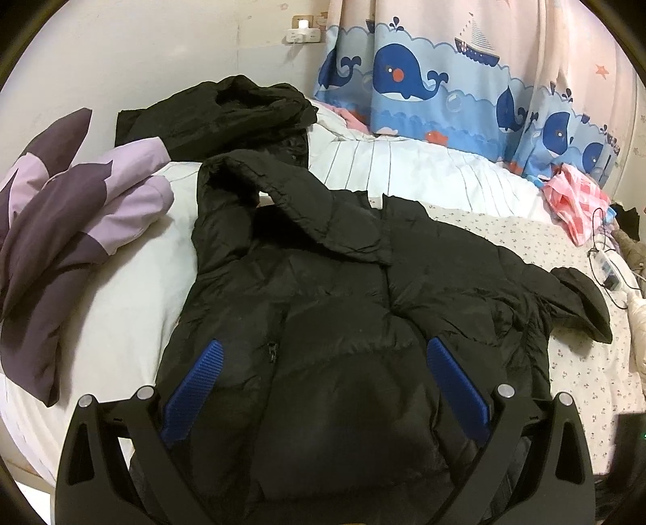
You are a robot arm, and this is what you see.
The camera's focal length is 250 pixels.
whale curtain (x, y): 444,81
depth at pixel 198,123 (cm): 42
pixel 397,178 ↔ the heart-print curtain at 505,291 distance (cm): Can't see any heart-print curtain
